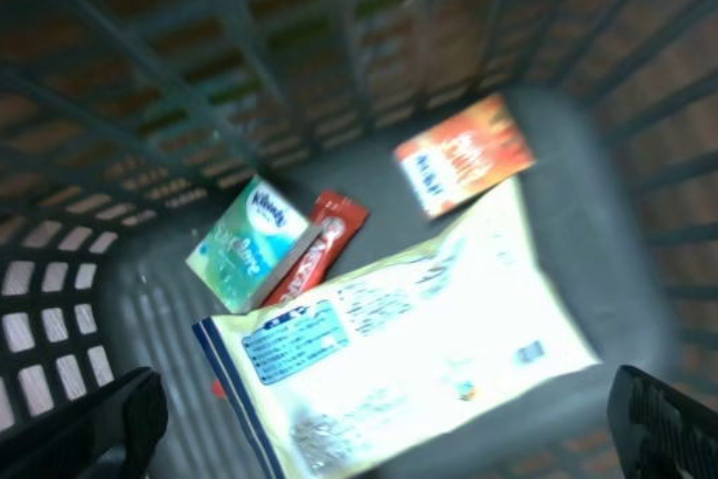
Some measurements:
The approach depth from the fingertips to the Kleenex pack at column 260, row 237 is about 176 millimetres.
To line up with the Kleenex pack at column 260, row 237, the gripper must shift left.
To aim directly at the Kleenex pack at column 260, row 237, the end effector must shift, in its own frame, down.
